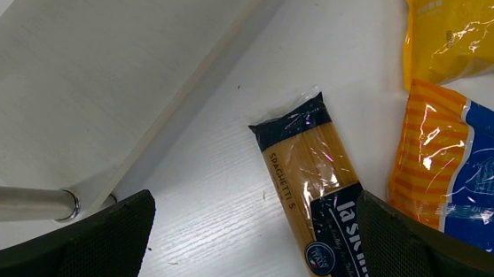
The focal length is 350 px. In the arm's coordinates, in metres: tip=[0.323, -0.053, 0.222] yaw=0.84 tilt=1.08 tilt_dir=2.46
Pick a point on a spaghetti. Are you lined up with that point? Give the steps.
Spaghetti: pixel (325, 234)
Going straight down, the gripper lands at: (279, 214)
Offset right in the picture ≈ 0.044 m
Offset up in the picture ≈ -0.019 m
Picture right, in the arm's axes = (cos(yaw), sin(yaw)) = (cos(0.84), sin(0.84)) = (0.667, 0.745)
Picture up, in the arm's axes = (-sin(yaw), cos(yaw)) = (-0.745, 0.667)
Move = offset right × picture right + offset up × picture up = 0.044 × (0.667, 0.745) + (-0.019) × (-0.745, 0.667) = (0.044, 0.020) m
Target = tip + move = (0.323, -0.053) + (0.044, 0.020) = (0.367, -0.033) m
Length of the move = √(0.044² + 0.020²) = 0.048 m
Lined up (within 0.02 m)? 0.048 ≥ 0.02, so no
